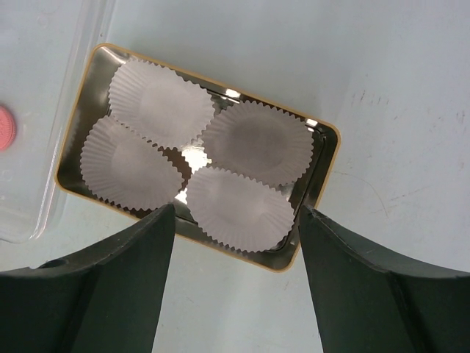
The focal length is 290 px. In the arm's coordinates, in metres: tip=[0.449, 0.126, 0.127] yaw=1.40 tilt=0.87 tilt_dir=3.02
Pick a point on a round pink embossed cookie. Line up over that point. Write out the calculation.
Round pink embossed cookie: pixel (7, 123)
Spot straight below the gripper: (243, 197)
Gap right in the image: about -0.215 m
Gap up in the image: about 0.066 m
Image right, in the arm's axes = (cos(yaw), sin(yaw)) = (cos(1.40), sin(1.40)) = (0.170, 0.985)
Image up, in the arm's axes = (-sin(yaw), cos(yaw)) = (-0.985, 0.170)
Move = gap right * image right + gap up * image up = -0.215 * (0.170, 0.985) + 0.066 * (-0.985, 0.170) = (-0.102, -0.201) m
Goal = tip + move = (0.449, 0.126) + (-0.102, -0.201) = (0.347, -0.075) m
Length of the move = sqrt((-0.102)^2 + (-0.201)^2) = 0.225 m
Lined up before the move (within 0.02 m)? 0.225 >= 0.02, so no
